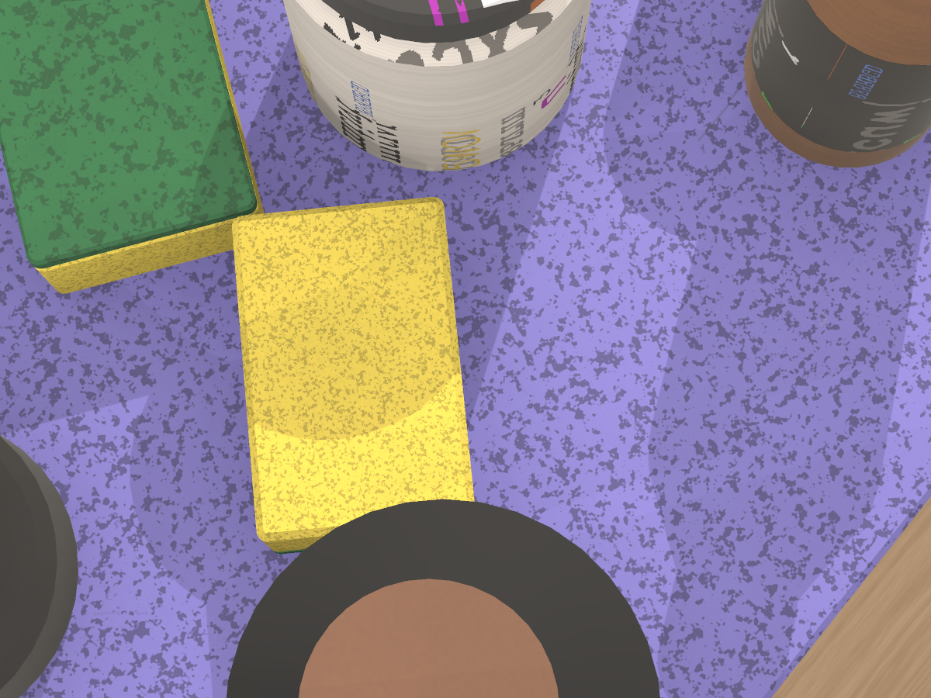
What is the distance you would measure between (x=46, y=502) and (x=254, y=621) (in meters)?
0.178

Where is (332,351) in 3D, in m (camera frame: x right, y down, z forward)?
(-0.034, 0.001, 0.495)

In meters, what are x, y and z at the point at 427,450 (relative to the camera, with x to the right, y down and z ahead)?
(-0.010, 0.026, 0.489)

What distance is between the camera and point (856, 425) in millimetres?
529

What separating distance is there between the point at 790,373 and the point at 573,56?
10.8cm

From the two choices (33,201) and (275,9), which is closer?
(33,201)

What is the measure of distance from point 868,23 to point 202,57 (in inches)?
6.99

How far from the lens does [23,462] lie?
49.6cm

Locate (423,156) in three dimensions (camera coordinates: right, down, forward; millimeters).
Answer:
(-12, -53, 524)

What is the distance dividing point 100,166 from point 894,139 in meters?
0.214

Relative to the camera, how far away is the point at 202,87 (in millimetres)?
510

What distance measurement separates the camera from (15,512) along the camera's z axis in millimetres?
490

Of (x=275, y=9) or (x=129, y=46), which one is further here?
(x=275, y=9)

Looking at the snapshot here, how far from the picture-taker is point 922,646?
123.5 cm

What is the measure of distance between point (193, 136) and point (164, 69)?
20 millimetres

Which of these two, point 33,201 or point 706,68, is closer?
point 33,201

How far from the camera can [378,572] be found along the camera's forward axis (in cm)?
30.5

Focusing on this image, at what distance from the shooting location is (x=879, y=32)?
0.446 metres

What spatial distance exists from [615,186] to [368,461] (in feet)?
0.375

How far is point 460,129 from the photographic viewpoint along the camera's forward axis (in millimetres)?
502

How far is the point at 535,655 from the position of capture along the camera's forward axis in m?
0.219
